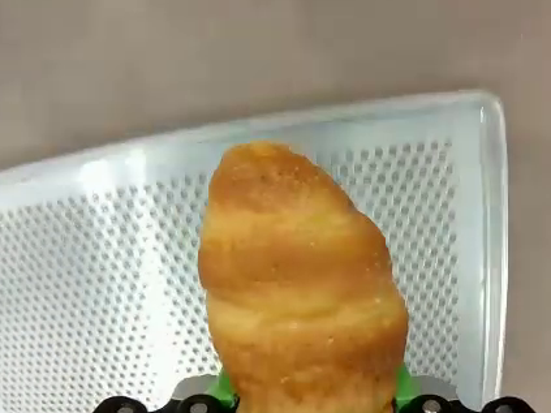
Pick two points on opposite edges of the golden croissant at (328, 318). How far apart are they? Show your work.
Actual size ≈ 4.5 cm
Edge pixels: (214, 345), (404, 301)
Size in the image = √((404 − 214)² + (345 − 301)²) = 195 px
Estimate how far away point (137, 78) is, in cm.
23.6
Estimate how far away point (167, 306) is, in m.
0.274
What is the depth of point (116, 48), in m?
0.231
